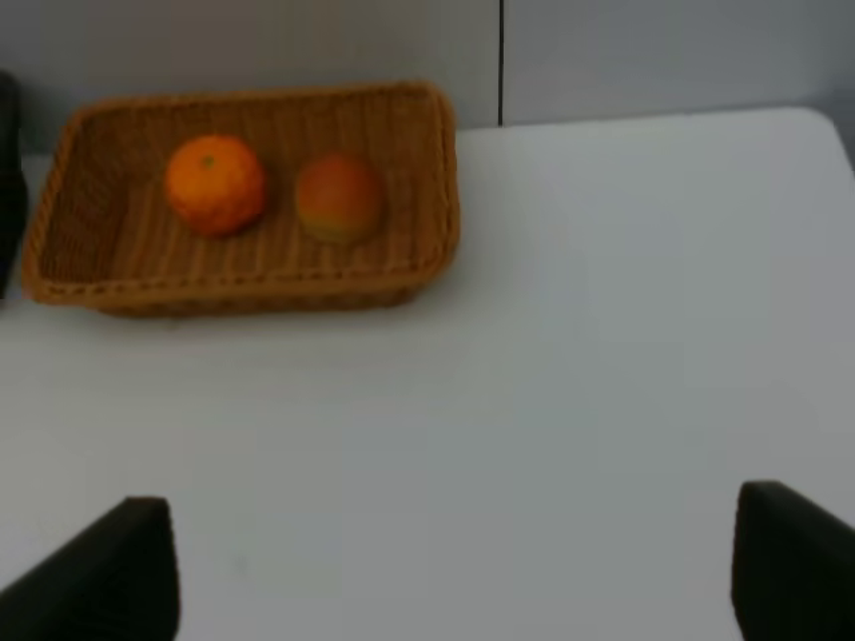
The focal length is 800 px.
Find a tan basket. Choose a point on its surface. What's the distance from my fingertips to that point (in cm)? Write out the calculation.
Where the fingertips would meet: pixel (457, 532), depth ~ 12.0 cm
Tan basket: pixel (108, 247), depth ~ 61.8 cm
Forward = object depth - fingertip depth = 61.8 - 12.0 = 49.8 cm
Right of the fingertips ~ -24.6 cm
Down from the fingertips ~ -9.0 cm
Total distance = sqrt(forward**2 + right**2 + down**2) = sqrt(49.8**2 + (-24.6)**2 + (-9.0)**2) = 56.3 cm
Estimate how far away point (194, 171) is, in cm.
58.2
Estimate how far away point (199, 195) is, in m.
0.583
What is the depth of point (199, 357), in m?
0.574
